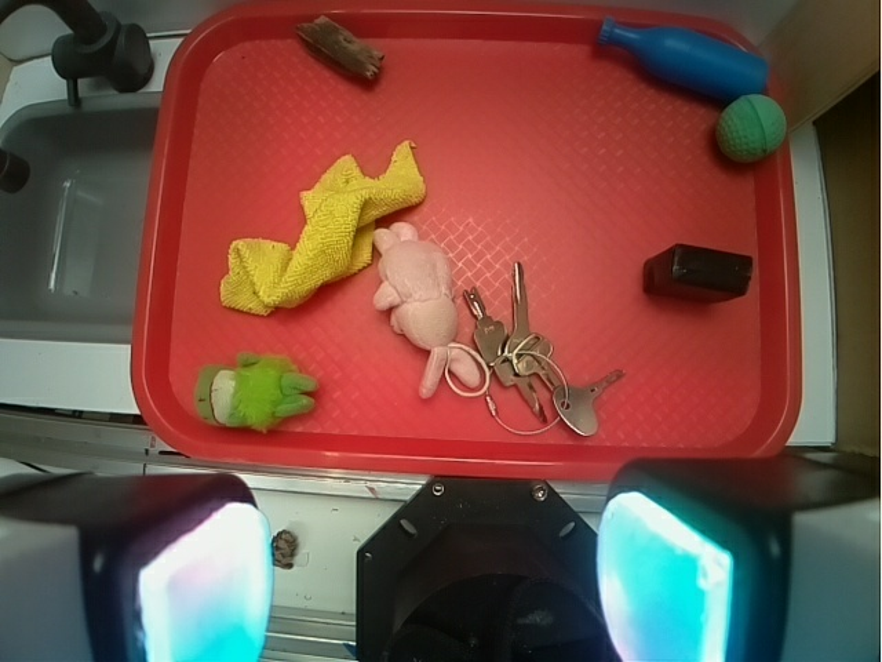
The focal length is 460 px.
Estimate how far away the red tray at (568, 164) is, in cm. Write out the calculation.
Real span ≈ 41.0 cm
Opposite edges: (145, 229), (796, 248)
Span in the image = √((796 - 145)² + (248 - 229)²) = 651 px
Depth = focal length × real span / span in the image = 460 × 41.0 / 651 = 29.0 cm
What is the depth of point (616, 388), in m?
0.28
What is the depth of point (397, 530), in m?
0.26
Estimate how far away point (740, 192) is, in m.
0.28
